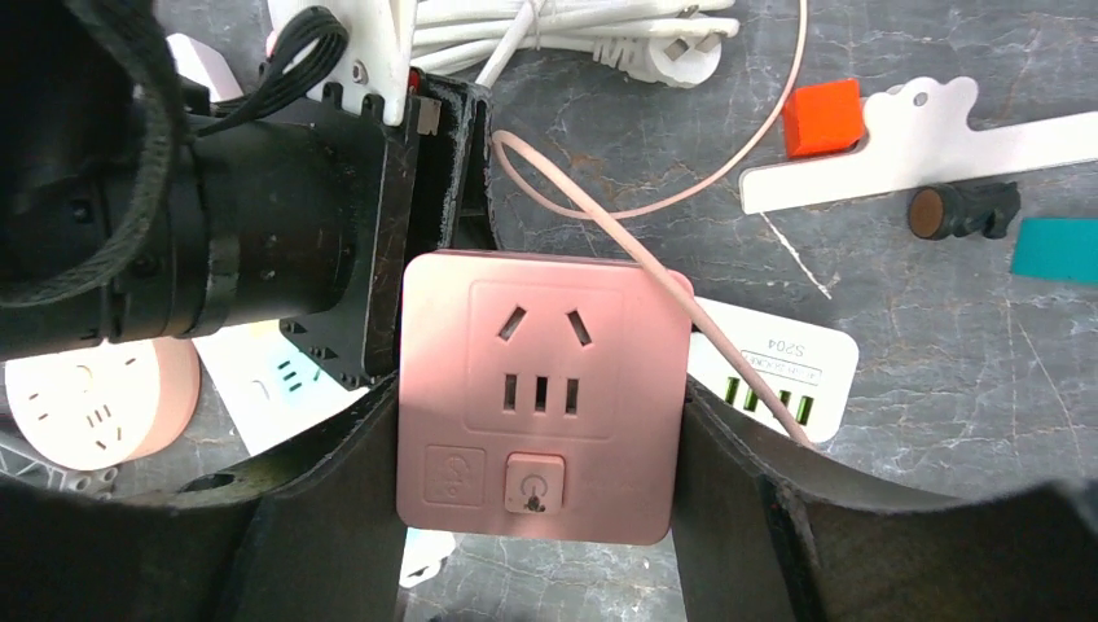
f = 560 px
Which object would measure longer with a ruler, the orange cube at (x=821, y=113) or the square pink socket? the square pink socket
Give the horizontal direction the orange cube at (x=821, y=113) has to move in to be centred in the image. left
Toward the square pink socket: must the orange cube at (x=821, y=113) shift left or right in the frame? left
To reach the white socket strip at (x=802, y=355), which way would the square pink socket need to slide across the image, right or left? right
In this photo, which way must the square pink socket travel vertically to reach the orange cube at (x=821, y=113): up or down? up
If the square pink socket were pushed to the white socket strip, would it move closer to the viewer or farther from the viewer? farther
